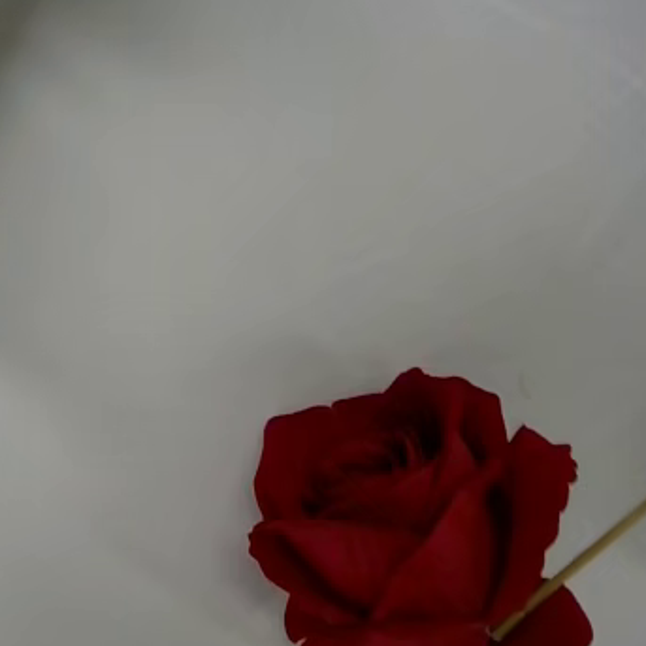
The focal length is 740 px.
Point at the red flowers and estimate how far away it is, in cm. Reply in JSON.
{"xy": [415, 549], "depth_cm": 15.5}
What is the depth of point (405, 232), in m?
0.212
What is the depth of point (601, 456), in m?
0.231
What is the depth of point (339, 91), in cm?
20.3
